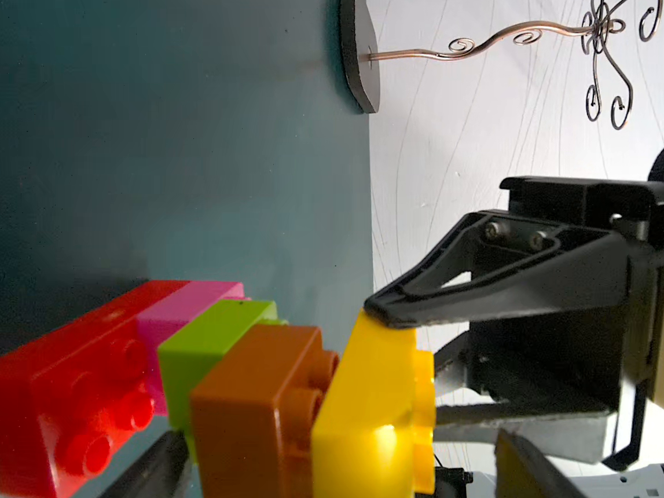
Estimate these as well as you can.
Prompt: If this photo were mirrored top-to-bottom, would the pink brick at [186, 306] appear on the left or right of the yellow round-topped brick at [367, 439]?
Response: left

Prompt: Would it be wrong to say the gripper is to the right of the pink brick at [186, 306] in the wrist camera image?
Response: no

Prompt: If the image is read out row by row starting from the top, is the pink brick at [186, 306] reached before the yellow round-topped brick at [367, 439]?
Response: yes

